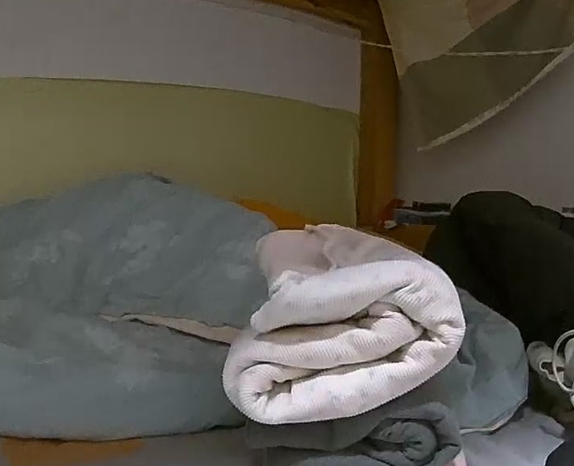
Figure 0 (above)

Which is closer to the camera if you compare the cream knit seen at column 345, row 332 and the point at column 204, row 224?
Closer: the cream knit seen at column 345, row 332
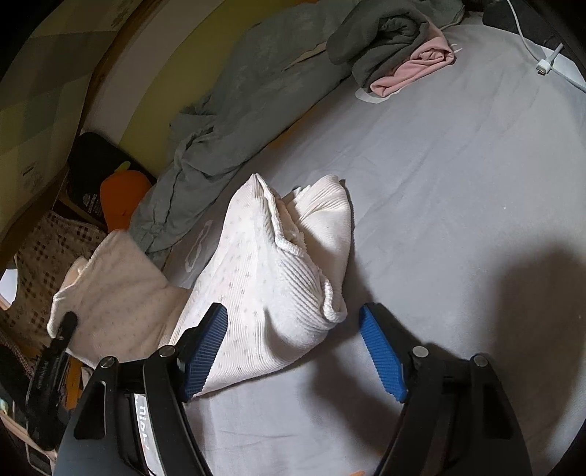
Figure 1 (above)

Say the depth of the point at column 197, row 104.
The point at column 197, row 104 sits about 787 millimetres away.
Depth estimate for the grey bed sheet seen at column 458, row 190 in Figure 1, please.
Looks like 97 millimetres.
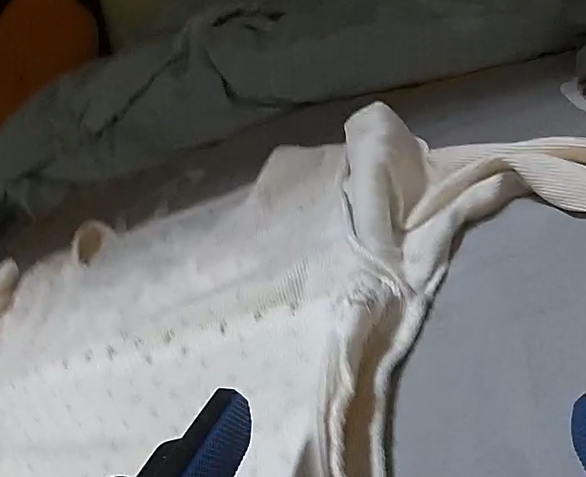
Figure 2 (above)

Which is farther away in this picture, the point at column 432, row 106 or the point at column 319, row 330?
The point at column 432, row 106 is the farther one.
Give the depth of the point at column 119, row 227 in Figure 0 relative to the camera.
About 740 millimetres.
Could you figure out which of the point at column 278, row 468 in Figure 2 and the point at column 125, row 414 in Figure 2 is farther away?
the point at column 125, row 414 in Figure 2
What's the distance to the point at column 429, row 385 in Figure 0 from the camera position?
Depth: 292 millimetres.
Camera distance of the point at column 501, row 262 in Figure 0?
Estimated at 620 millimetres.
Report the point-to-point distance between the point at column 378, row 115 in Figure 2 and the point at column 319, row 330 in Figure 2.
136 millimetres or so.
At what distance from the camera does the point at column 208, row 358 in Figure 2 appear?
The depth is 212 millimetres.
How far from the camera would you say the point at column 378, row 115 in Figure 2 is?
It's roughly 261 millimetres from the lens.
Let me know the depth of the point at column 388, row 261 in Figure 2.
206 millimetres.
